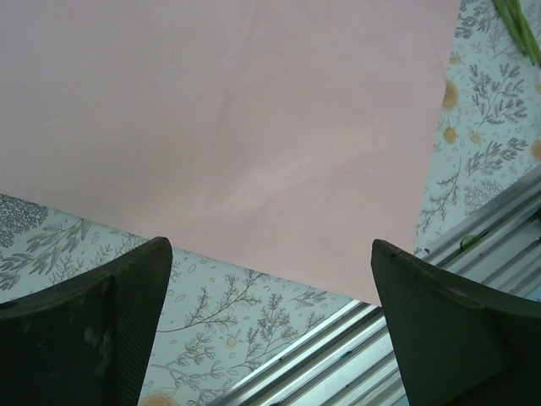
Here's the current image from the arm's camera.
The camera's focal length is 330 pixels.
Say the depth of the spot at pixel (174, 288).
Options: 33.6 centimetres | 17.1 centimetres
33.6 centimetres
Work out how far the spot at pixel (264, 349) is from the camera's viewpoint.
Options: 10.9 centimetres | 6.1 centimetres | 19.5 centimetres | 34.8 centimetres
34.8 centimetres
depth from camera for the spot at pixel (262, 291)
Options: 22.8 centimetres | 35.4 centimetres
35.4 centimetres
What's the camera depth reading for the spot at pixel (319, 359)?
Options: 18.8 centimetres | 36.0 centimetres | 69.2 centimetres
36.0 centimetres
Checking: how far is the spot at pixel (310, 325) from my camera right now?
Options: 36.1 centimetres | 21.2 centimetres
36.1 centimetres
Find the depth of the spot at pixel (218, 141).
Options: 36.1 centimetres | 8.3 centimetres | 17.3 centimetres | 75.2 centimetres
36.1 centimetres
